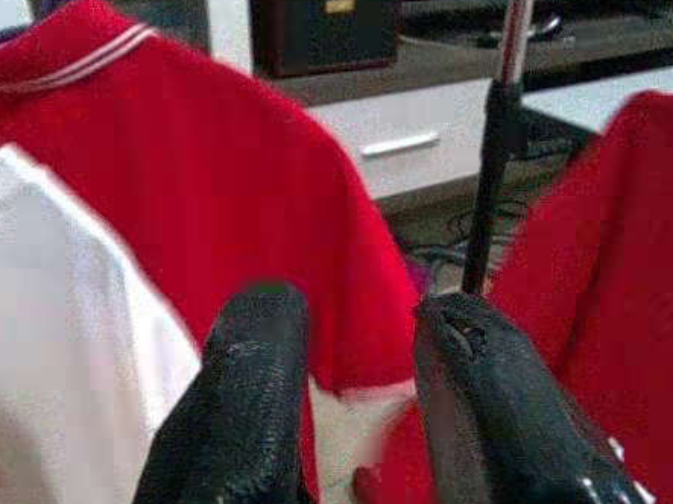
- Give me the depth of point (271, 50). A rough figure will do.
- about 974 mm
- Roughly how much farther back than point (277, 128) is point (509, 56)? A rough figure will do.
- about 246 mm
- How far into the scene is point (666, 324), counting from the camera? A rough figure will do.
- about 328 mm
- Can you see whether point (265, 444) or point (125, 93) is farther from the camera?
- point (125, 93)
- How far from the camera would you say point (292, 466) is? A rough figure will do.
- about 64 mm
